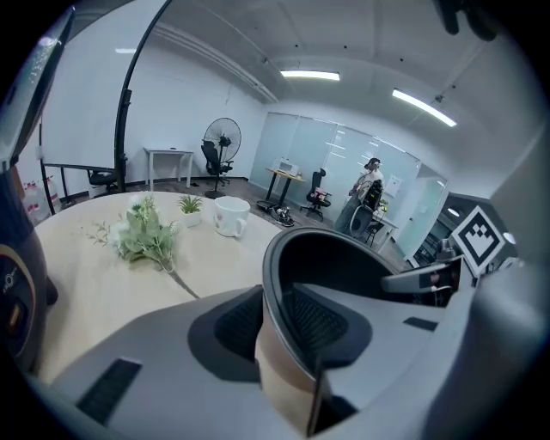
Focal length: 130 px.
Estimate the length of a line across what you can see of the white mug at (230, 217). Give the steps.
Actual span ≈ 12.1 cm
Opposite edges: (229, 237), (233, 196)
Span in the image = √((233 − 229)² + (237 − 196)²) = 41 px
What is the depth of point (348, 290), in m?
0.175
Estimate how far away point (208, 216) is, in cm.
40.9
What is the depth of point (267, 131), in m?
3.420
